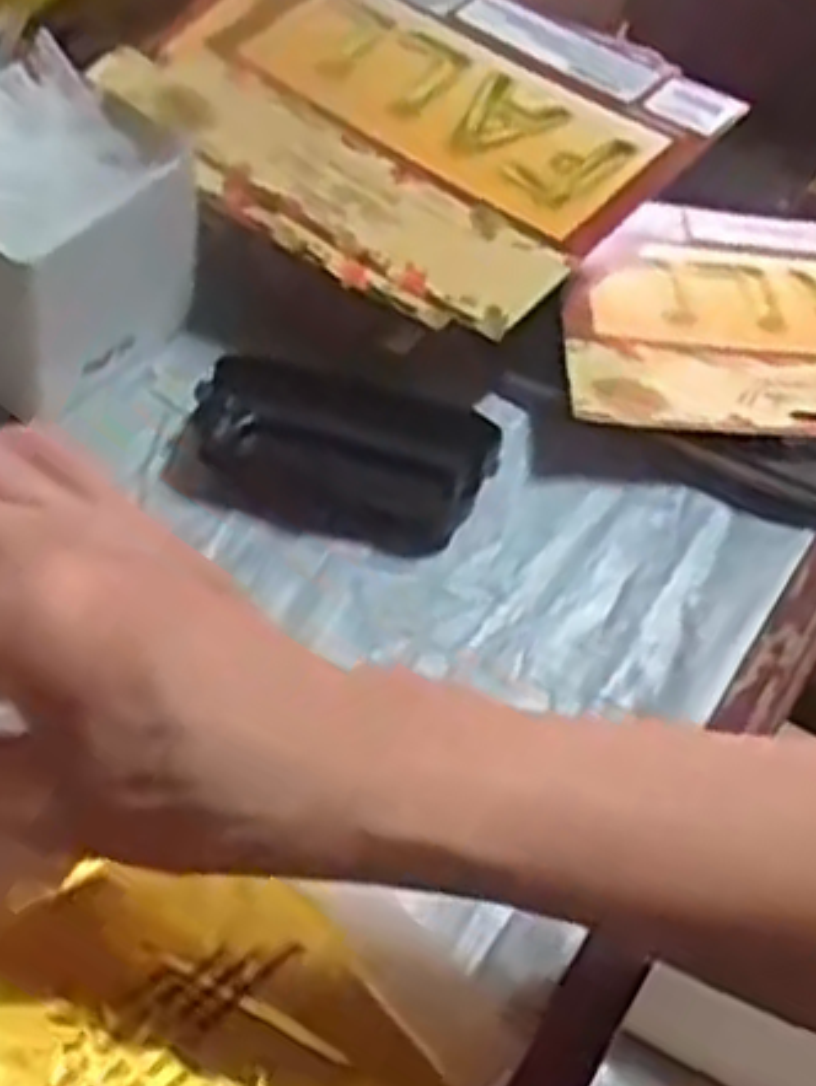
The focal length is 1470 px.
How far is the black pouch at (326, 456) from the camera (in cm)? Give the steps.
Edge pixels: (193, 392), (491, 475)
Physical span ≈ 11.6 cm
Apparent span = √((491 − 193)² + (475 − 392)²) = 309 px
Depth = focal length × physical span ÷ apparent span = 1470 × 11.6 ÷ 309 = 55.2 cm
